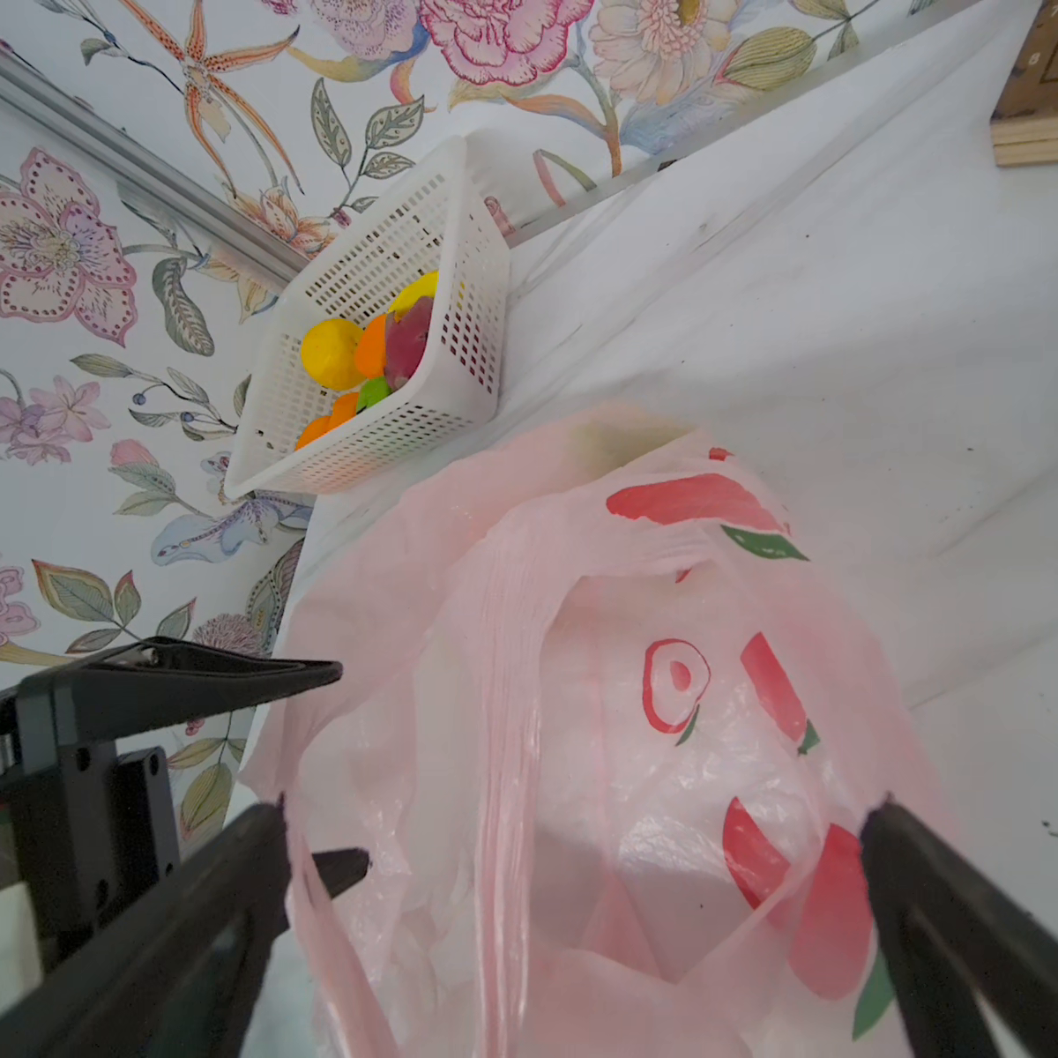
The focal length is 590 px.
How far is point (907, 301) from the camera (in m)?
0.322
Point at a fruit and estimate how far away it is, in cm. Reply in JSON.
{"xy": [327, 346], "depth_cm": 65.7}
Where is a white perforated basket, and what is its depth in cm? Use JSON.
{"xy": [409, 424], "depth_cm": 49.1}
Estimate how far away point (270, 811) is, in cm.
9.4
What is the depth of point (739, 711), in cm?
30.4
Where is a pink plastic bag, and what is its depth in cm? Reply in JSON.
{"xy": [609, 755], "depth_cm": 34.5}
